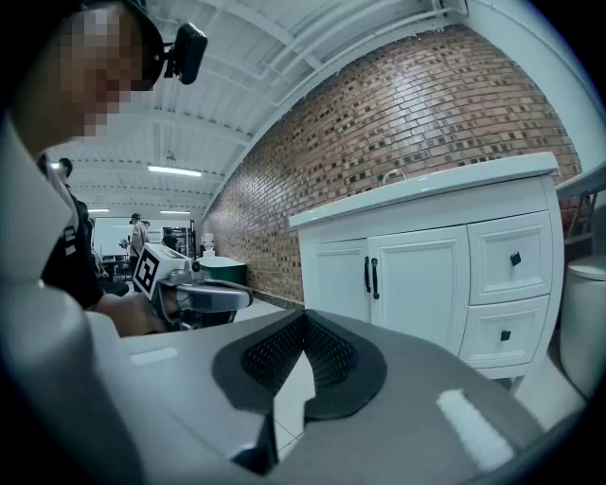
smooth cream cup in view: false
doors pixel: (x=398, y=284)
